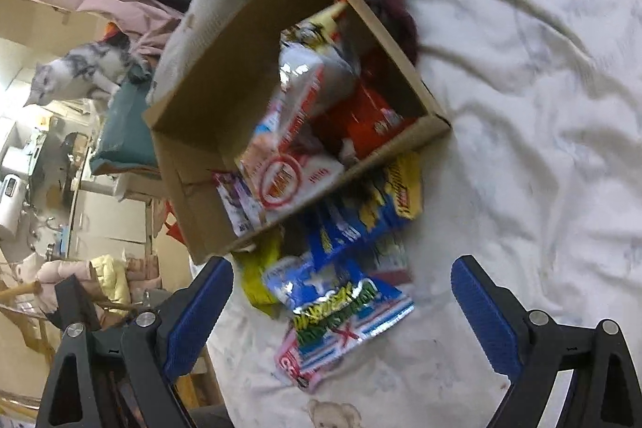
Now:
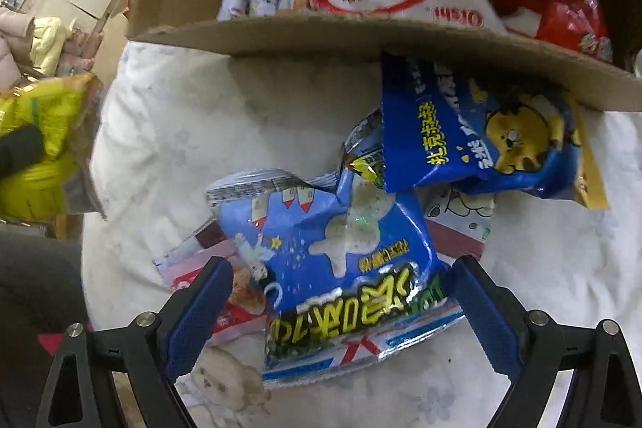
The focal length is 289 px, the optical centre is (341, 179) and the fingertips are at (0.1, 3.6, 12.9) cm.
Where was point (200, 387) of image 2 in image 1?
out of view
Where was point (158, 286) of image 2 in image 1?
[279, 387]
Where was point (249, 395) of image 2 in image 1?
[350, 423]
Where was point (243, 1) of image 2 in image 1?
[241, 214]
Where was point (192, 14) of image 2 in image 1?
[221, 237]
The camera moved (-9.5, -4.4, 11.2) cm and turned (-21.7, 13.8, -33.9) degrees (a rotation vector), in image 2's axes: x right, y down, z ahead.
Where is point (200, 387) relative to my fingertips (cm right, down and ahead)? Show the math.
Match in image 1: out of view, so can't triangulate
Estimated depth ~ 15.8 cm
Right of the camera ~ -10.8 cm
Down from the camera ~ 16.0 cm
From the fingertips = (right, down, depth) - fingertips = (-10.8, 16.0, 15.8) - (0.1, 3.6, 12.9) = (-10.9, 12.4, 2.9) cm
Would the fingertips close on that exact spot? no
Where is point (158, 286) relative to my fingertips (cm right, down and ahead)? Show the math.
Match in image 1: (279, 387)
Lens distortion: too large to triangulate
Estimated depth ~ 18.4 cm
Right of the camera ~ -14.6 cm
Down from the camera ~ 8.5 cm
From the fingertips = (right, down, depth) - fingertips = (-14.6, 8.5, 18.4) - (0.1, 3.6, 12.9) = (-14.7, 4.9, 5.5) cm
Would the fingertips close on that exact spot? no
